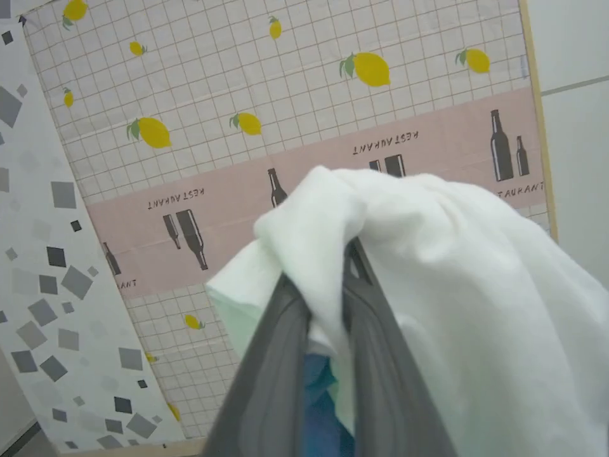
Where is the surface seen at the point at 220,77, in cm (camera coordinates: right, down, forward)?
(-21.5, -38.5, 78.2)

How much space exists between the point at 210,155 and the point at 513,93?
2.608 feet

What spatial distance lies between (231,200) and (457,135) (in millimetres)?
621

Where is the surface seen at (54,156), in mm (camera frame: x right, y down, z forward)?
(-695, -201, 861)

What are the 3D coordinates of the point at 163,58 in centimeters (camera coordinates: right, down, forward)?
(-35.9, -43.5, 78.0)

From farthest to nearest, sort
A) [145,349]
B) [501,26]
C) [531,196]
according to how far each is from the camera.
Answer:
[145,349] > [531,196] > [501,26]

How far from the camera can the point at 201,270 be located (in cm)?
91.5

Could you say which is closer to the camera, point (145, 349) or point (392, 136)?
point (392, 136)

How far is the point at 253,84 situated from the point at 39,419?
1.358m

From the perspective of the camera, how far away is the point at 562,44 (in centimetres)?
85.2

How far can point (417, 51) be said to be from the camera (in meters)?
0.732

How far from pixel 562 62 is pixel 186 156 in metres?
1.139

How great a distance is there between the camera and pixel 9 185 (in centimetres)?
88.9

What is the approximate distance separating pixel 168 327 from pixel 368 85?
905 millimetres

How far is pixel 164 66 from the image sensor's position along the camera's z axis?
784 mm

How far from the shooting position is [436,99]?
0.756 metres

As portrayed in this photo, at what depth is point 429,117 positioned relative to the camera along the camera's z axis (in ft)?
2.521

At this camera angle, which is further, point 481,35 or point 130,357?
point 130,357

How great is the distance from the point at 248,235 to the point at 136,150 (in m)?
0.381

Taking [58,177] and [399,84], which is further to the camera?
[58,177]

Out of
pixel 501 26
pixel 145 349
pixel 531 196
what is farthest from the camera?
pixel 145 349

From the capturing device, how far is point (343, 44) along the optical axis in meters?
0.741

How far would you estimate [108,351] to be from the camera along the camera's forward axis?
1.006m
